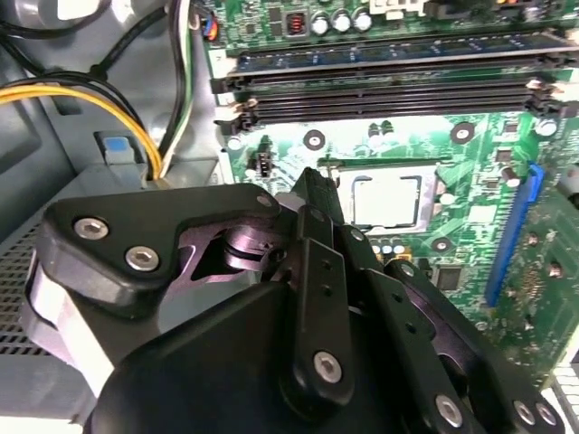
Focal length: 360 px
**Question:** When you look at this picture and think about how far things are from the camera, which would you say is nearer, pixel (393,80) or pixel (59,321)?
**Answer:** I'd say pixel (59,321).

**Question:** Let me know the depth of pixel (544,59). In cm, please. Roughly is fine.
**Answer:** 15 centimeters or so.

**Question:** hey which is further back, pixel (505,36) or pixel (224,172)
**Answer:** Pixel (224,172), by depth.

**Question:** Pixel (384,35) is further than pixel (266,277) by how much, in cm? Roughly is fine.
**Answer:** by 5 centimeters

